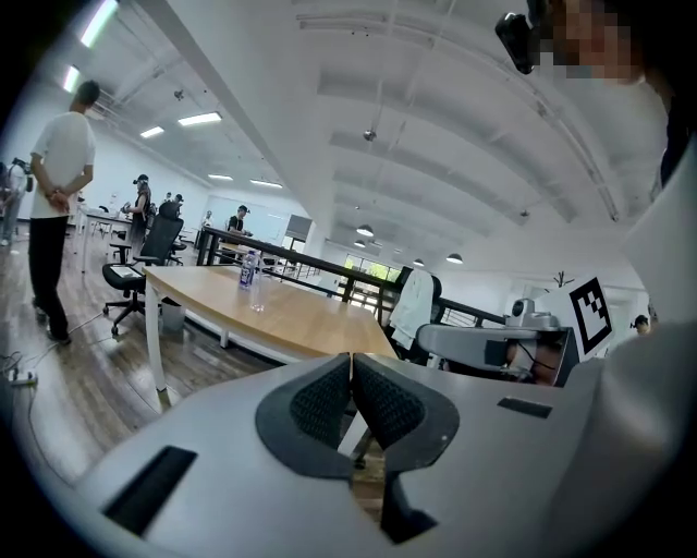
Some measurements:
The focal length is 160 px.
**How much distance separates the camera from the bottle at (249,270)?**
0.79 m.

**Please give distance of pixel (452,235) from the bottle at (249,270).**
7.12 m.

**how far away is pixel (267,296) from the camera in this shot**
0.82 m.

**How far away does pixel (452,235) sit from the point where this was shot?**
5.93 m.

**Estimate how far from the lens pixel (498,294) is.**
4.32 m.

